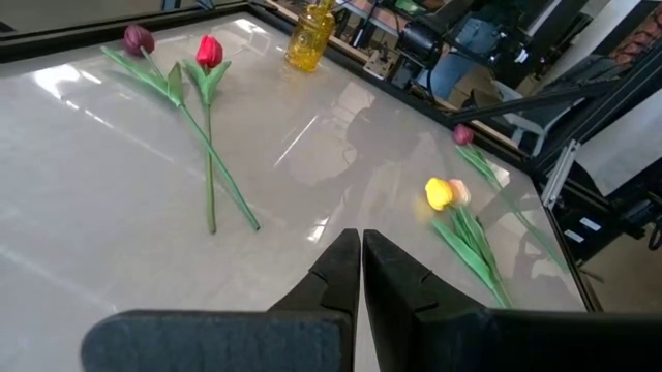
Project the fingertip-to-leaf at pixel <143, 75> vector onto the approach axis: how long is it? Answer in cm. 30.4 cm.
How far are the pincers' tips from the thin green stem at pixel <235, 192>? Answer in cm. 24.4 cm.
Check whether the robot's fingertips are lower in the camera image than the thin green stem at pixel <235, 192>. Yes.
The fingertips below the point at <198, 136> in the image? Yes.
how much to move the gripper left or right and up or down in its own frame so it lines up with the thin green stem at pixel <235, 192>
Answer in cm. 10.7 cm to the left / 6.0 cm down.
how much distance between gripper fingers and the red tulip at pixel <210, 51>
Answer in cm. 43.9 cm.
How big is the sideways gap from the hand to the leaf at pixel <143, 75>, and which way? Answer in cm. 22.9 cm to the left.
